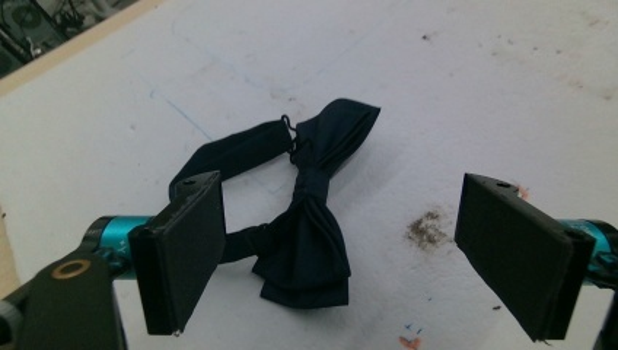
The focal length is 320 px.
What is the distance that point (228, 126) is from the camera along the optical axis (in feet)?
0.73

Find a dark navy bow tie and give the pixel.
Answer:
(309, 234)

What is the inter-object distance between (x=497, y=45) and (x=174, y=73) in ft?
0.83

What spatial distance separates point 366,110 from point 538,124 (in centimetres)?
10.6

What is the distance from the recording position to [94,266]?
62mm

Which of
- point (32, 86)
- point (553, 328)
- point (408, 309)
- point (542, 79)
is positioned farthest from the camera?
point (32, 86)

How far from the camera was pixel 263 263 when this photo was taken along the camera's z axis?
0.16m

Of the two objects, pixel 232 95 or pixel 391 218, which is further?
pixel 232 95

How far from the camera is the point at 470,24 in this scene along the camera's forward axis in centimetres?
24.4

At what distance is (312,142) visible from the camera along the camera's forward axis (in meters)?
0.18

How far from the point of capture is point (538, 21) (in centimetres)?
23.4

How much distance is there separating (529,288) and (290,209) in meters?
0.10

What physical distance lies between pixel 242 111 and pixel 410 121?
0.383 feet

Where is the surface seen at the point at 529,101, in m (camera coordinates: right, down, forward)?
(0.139, -0.046, 0.198)

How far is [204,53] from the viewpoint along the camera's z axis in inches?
10.72

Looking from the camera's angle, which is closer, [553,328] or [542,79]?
[553,328]

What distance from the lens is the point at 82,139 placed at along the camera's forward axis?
23.9 centimetres

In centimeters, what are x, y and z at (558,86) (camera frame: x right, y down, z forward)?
(16.0, -5.6, 20.1)
